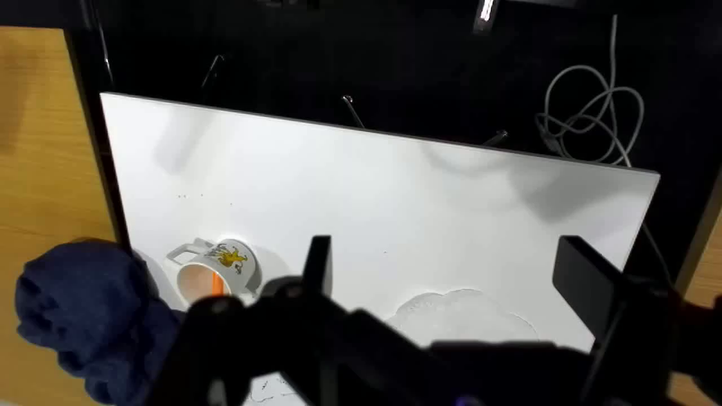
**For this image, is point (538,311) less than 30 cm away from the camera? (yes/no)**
No

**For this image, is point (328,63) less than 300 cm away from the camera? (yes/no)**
Yes

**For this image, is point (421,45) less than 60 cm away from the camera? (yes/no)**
No

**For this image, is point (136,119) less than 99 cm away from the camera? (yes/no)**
Yes

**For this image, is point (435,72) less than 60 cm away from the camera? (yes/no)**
No

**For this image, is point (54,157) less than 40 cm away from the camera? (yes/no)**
No

